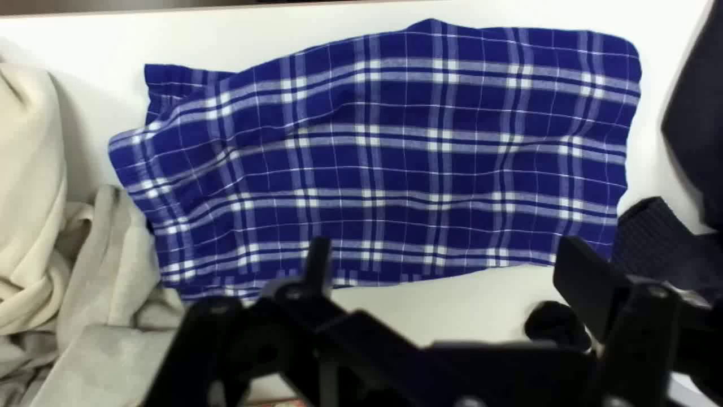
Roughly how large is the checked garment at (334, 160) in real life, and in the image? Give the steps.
Physical size ≈ 50.5 cm
Opposite edges: (123, 186), (629, 125)
Size in the image = sqrt((629 - 123)^2 + (186 - 125)^2) = 510 px
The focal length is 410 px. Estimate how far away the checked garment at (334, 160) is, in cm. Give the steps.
Distance = focal length * physical size / size in the image = 410 * 50.5 / 510 = 40.6 cm
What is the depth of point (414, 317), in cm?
53.1
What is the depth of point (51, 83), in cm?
40.0
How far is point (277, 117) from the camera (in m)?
0.399
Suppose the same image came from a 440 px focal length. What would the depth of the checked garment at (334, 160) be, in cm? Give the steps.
Distance = focal length * physical size / size in the image = 440 * 50.5 / 510 = 43.6 cm
